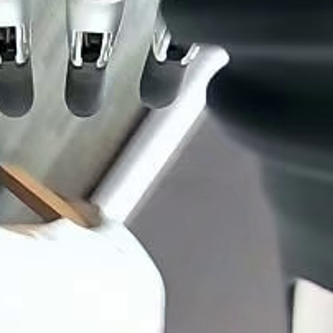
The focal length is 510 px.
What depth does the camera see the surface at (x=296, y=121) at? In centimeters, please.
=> It's roughly 7.4 cm from the lens.
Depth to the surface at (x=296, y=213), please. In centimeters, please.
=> Around 8.7 cm.
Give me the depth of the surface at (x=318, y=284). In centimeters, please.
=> Looks like 9.3 cm.
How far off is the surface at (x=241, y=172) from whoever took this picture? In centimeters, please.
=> 157.2 cm from the camera.
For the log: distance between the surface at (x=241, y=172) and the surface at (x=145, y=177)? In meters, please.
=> 0.281 m
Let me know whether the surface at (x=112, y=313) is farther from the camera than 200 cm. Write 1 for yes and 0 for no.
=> 0
